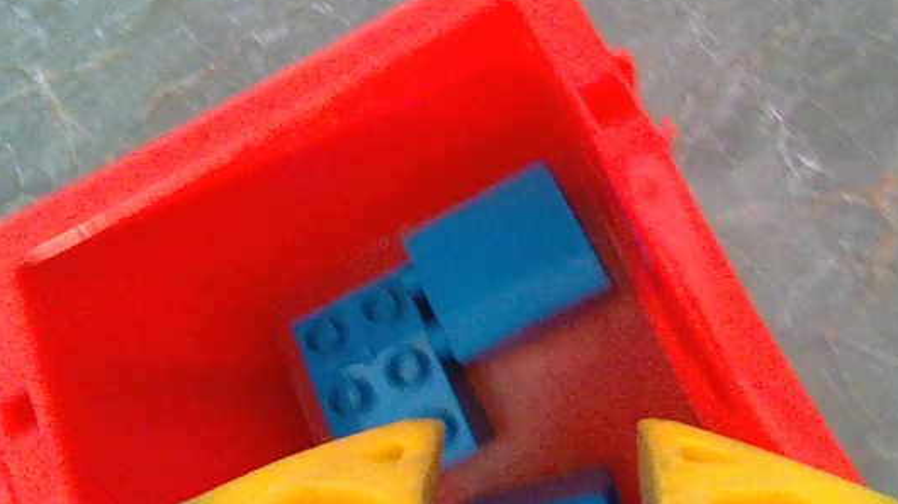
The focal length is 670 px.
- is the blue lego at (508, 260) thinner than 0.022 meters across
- Nope.
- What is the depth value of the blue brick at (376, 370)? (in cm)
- 16.1 centimeters.
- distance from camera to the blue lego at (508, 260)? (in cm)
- 14.8 centimeters.
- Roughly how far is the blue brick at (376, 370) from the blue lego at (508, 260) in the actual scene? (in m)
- 0.045 meters.
